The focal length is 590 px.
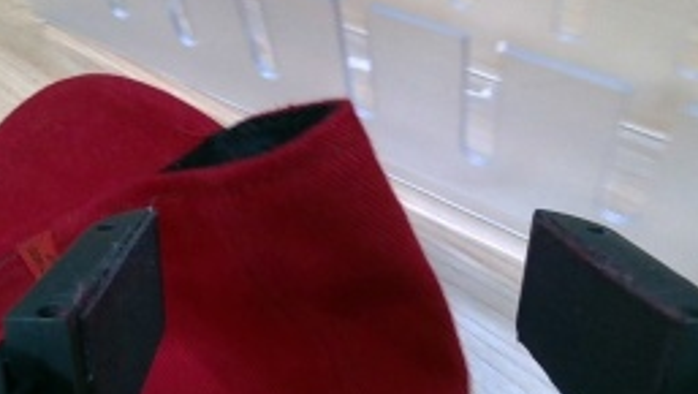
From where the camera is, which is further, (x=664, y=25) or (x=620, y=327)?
(x=664, y=25)

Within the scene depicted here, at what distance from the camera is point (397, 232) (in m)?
0.13

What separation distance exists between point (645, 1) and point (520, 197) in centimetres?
7.2

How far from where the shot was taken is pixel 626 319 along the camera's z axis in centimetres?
7.8

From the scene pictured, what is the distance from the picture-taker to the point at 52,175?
0.21 m

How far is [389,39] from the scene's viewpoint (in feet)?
0.54

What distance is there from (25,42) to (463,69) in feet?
0.73

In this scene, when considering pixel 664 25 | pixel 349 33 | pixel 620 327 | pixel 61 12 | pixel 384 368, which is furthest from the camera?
pixel 61 12

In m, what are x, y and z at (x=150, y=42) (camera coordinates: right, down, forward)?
(-0.081, -0.063, 0.237)

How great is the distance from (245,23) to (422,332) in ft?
0.38

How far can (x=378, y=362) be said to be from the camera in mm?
144

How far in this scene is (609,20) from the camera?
0.654 ft

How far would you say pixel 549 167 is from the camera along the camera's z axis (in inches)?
6.42

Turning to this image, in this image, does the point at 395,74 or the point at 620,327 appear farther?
the point at 395,74

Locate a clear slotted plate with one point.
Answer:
(482, 55)

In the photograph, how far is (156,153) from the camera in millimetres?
218

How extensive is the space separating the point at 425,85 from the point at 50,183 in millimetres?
142

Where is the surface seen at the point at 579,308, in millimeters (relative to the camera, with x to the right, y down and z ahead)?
(33, 16, 88)
